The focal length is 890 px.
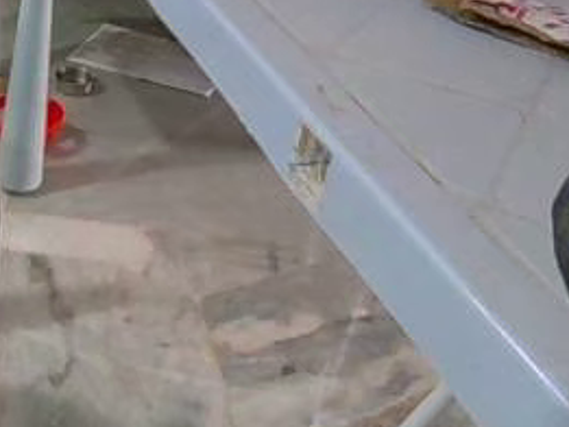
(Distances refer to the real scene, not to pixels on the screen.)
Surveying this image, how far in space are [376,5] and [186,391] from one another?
0.794m

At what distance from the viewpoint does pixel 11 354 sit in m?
1.212

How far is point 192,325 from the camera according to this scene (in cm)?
132.8

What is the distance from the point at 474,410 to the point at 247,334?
1037 mm

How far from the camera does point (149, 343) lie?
50.42 inches

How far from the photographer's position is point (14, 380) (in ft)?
3.852

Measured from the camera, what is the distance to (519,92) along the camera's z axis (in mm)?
467

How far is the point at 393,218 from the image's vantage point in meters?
0.352

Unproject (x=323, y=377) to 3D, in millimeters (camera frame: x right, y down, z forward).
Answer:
(52, 230, 1295)

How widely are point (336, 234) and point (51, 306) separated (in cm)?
99.2

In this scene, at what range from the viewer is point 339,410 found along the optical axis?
4.106 ft

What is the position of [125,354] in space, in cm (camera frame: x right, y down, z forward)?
(-22.6, 19.6, 125.6)

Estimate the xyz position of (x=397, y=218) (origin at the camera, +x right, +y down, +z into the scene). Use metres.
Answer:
(0.043, 0.001, 0.350)

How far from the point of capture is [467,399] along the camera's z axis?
0.318m

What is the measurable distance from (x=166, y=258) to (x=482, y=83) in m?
1.027

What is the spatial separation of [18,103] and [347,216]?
1.141 meters

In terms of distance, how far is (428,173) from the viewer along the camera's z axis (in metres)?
0.381
